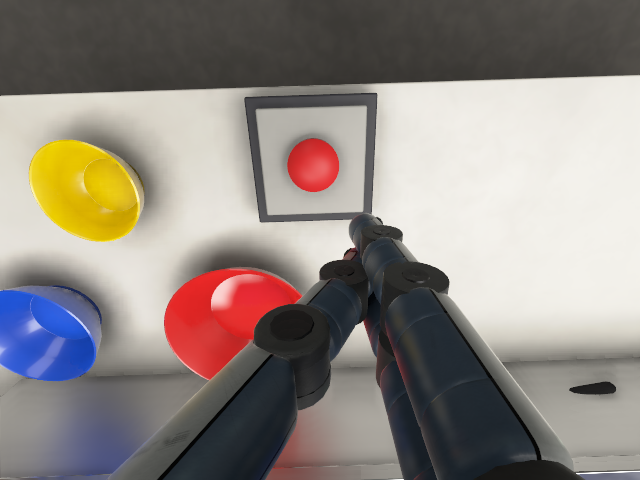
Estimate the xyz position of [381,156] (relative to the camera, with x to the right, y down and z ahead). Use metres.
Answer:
(0.066, -0.090, 0.299)

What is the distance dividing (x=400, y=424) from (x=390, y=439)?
331 mm

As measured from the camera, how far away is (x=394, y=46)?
86.2 cm

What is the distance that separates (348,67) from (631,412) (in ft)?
3.22

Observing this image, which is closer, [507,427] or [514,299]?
[507,427]

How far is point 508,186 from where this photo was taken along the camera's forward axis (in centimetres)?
31.4

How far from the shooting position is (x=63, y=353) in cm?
37.7

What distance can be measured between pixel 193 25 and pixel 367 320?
1069mm

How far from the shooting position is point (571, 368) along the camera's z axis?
0.41 m

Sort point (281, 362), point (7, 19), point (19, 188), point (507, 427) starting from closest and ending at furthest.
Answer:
1. point (507, 427)
2. point (281, 362)
3. point (19, 188)
4. point (7, 19)

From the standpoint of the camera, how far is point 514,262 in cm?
35.5

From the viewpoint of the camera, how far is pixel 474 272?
36.0cm

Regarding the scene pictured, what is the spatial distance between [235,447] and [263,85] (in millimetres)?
1020

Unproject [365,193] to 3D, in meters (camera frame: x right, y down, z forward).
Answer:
(0.047, -0.048, 0.284)

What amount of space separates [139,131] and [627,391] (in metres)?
0.69

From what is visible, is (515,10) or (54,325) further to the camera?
(515,10)

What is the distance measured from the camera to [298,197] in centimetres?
27.9

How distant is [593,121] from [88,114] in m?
0.52

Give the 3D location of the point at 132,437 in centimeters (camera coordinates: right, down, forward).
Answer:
(-23.0, 24.2, 34.0)

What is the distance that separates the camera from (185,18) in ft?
2.71

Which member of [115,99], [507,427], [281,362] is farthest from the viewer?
[115,99]

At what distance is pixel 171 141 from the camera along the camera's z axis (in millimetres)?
289
